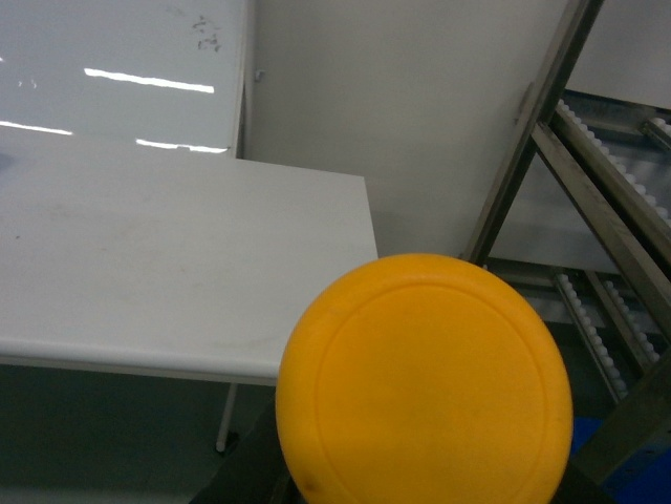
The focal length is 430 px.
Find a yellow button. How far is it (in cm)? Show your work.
Location: (423, 383)
Edges: (279, 379), (566, 379)
Span in pixels = 566 - 279 = 287 px
Real span: about 4.5 cm
Distance = focal length * real span / span in pixels = 430 * 4.5 / 287 = 6.7 cm
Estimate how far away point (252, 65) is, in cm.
78.1
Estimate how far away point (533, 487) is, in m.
0.062
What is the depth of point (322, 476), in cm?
6.2
